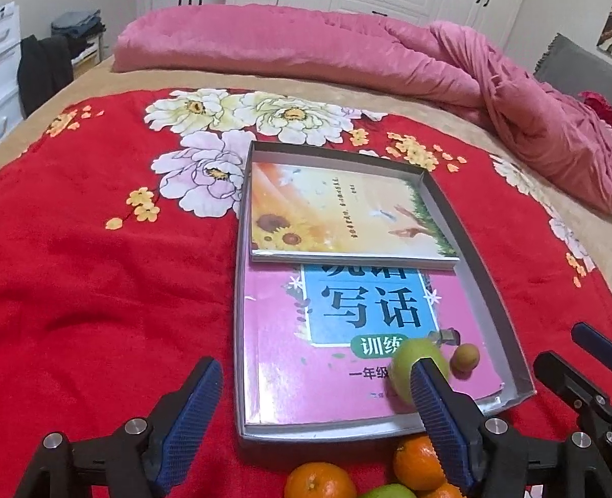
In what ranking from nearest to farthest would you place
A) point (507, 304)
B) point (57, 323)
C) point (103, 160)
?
1. point (57, 323)
2. point (507, 304)
3. point (103, 160)

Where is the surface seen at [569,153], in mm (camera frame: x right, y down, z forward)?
(599, -242, 515)

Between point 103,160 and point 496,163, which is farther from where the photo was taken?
point 496,163

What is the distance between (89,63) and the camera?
47.31 inches

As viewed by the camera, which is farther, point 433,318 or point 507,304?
point 507,304

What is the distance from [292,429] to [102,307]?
170mm

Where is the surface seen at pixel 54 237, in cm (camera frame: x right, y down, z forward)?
(-23.4, -1.7, 22.4)

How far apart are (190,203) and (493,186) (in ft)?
1.418

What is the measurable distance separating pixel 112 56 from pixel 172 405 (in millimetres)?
1018

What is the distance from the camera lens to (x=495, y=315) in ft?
0.812

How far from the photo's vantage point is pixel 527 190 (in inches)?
17.96

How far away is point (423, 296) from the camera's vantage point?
27.0 cm

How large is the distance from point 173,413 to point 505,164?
0.639 meters

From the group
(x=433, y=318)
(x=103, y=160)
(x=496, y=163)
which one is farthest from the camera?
(x=496, y=163)

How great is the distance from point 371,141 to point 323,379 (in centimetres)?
35.1

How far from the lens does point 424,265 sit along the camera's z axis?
0.290 m

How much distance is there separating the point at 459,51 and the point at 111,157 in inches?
37.20

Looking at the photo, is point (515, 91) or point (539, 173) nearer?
point (515, 91)

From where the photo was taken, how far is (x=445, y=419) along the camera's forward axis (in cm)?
7.6

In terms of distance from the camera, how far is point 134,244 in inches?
9.36

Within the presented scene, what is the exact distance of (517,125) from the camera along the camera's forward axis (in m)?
0.573

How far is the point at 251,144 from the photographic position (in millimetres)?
333

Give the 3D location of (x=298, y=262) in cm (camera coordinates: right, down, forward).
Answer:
(-0.6, 1.1, 26.5)
